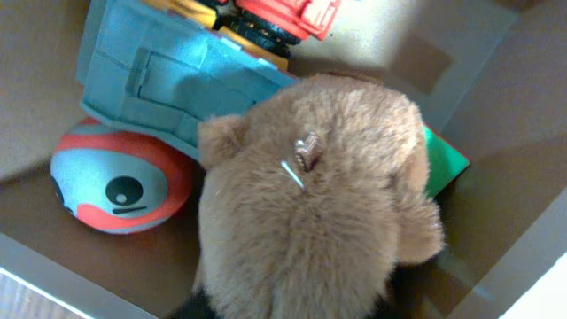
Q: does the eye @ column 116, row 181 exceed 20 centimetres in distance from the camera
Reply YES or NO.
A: NO.
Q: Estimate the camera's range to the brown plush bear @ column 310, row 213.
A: 6.8 centimetres.
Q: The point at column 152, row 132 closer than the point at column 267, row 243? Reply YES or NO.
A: NO.
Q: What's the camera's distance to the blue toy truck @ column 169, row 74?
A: 9.9 centimetres.
